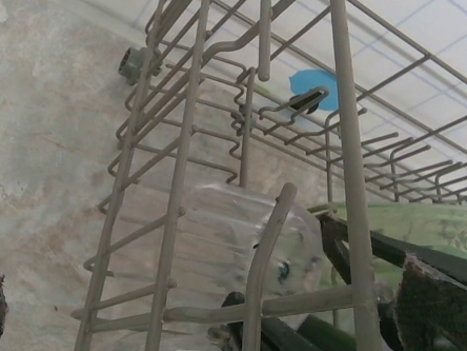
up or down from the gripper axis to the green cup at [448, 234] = down
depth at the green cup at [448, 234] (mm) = 253
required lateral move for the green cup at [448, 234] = right
